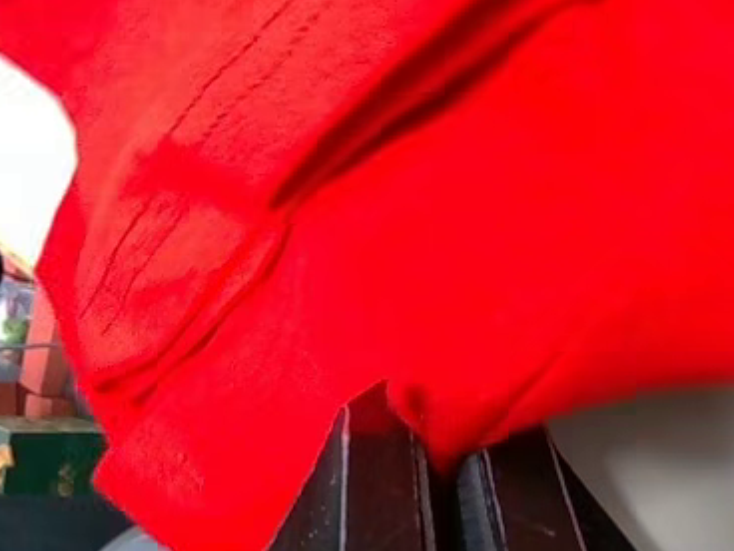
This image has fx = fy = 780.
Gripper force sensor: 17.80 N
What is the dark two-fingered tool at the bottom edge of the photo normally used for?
It is used for gripping and holding objects.

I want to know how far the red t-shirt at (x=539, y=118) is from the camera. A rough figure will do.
4 in

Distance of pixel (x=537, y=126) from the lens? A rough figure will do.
4 in

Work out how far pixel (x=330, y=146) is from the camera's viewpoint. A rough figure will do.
4 in

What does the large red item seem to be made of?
Soft woven or knitted fabric

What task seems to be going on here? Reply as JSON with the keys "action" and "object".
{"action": "handling with a gripper", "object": "red fabric"}

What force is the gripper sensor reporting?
17.80 N

